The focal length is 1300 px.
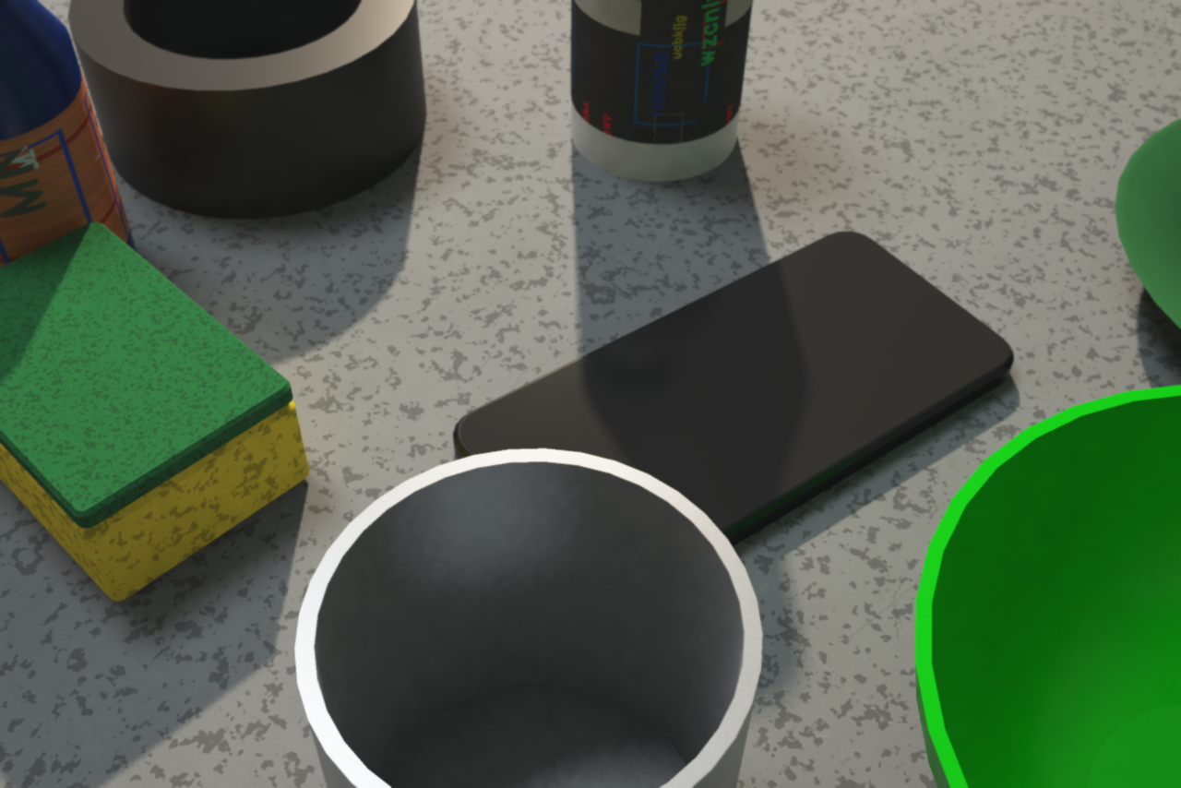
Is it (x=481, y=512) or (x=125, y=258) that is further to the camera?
(x=125, y=258)

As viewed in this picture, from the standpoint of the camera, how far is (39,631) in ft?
1.01

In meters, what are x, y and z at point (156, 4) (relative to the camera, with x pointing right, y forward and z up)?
(-0.146, 0.437, 0.131)

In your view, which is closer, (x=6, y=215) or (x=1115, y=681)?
(x=1115, y=681)

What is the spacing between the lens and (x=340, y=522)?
332 mm

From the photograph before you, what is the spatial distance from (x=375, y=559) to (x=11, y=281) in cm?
16.4

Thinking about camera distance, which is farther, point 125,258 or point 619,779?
point 125,258

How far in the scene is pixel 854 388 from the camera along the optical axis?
356mm

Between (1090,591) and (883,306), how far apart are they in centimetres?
11.2

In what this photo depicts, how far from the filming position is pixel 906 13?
20.03 inches

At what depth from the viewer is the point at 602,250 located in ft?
1.34

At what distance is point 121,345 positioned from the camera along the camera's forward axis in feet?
1.06

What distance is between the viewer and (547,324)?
15.11 inches

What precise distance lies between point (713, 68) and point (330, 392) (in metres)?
0.16

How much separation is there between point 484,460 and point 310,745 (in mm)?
93

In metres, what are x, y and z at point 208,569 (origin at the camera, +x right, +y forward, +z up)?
(-0.095, 0.321, -0.044)

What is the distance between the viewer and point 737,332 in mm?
371

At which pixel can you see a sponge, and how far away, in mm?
(133, 411), 309 mm
